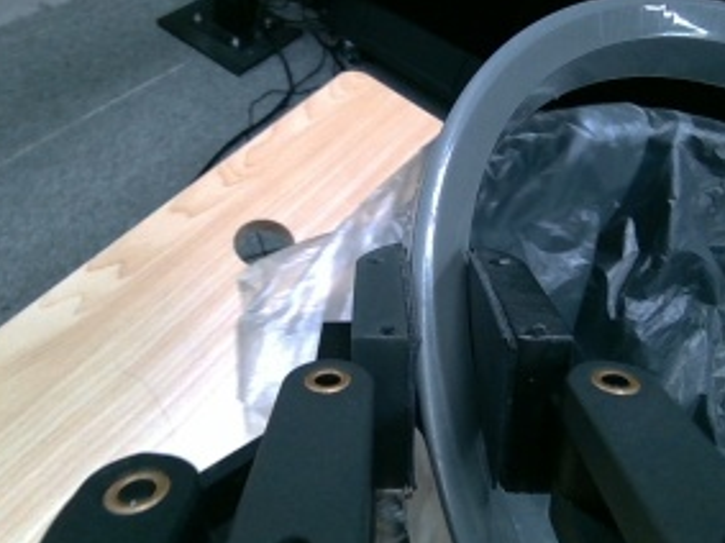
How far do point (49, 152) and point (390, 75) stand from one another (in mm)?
891

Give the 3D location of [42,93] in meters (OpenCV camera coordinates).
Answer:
(-0.774, -0.432, 1.364)

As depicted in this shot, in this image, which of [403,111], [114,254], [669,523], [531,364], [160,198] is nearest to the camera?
[669,523]

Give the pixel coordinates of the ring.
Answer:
(667, 32)

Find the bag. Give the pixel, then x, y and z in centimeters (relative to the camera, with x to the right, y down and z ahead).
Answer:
(718, 247), at (14.1, -1.0, 21.2)

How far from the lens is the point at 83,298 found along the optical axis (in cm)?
40.5

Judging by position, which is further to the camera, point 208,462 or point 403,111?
point 403,111

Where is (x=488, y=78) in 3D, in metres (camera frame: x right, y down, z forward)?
(0.029, -0.045, 0.128)

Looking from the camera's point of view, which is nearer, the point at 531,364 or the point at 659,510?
the point at 659,510

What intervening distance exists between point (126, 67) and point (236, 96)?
0.291m

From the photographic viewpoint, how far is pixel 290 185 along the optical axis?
50.0 centimetres

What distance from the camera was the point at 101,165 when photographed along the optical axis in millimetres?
1283

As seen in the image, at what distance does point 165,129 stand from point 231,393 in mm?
1145

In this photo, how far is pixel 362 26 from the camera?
1553mm

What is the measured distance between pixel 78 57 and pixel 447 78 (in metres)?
0.961

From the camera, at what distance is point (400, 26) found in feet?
4.806

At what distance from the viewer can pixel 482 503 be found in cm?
8.3

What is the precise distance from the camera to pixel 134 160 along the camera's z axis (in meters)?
1.309

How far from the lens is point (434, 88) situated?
1507mm
